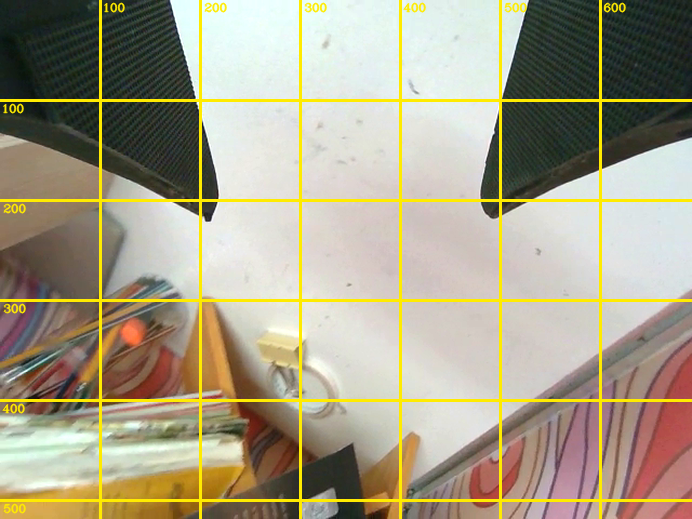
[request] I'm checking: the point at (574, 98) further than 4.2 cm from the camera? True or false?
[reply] True
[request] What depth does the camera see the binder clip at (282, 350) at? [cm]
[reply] 47.3 cm
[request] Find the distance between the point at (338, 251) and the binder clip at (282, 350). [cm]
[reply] 14.2 cm
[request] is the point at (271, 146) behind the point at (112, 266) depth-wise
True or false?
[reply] False
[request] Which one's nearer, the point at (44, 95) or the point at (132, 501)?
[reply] The point at (44, 95)
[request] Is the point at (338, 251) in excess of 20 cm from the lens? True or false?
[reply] True
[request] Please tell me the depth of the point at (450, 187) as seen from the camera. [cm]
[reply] 33.9 cm
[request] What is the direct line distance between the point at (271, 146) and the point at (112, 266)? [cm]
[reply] 31.4 cm
